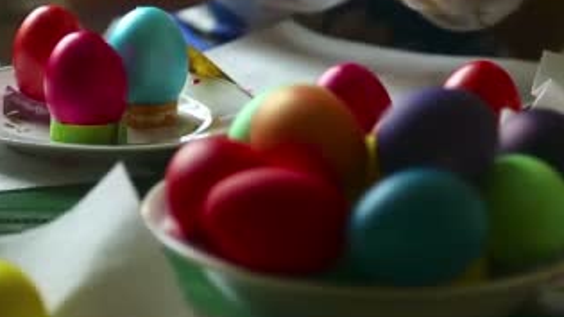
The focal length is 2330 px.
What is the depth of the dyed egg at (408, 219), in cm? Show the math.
Opposite edges: (347, 228), (488, 228)
True size ≈ 5.5 cm
Size in pixels = 488 - 347 = 141 px
Distance from the camera = focal length · true size / size in pixels = 2330 · 5.5 / 141 = 90.9 cm
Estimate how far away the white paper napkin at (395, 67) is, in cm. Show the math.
Opposite edges: (209, 57), (532, 61)
True size ≈ 19.2 cm
Size in pixels = √((532 - 209)² + (61 - 57)²) = 323 px
Distance from the camera = focal length · true size / size in pixels = 2330 · 19.2 / 323 = 138.5 cm
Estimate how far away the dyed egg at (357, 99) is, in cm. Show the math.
Opposite edges: (328, 68), (378, 121)
True size ≈ 3.3 cm
Size in pixels = √((378 - 328)² + (121 - 68)²) = 73 px
Distance from the camera = focal length · true size / size in pixels = 2330 · 3.3 / 73 = 105.3 cm
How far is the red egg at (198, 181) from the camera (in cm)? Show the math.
Opposite edges: (246, 144), (179, 230)
True size ≈ 4.5 cm
Size in pixels = √((246 - 179)² + (230 - 144)²) = 109 px
Distance from the camera = focal length · true size / size in pixels = 2330 · 4.5 / 109 = 96.2 cm
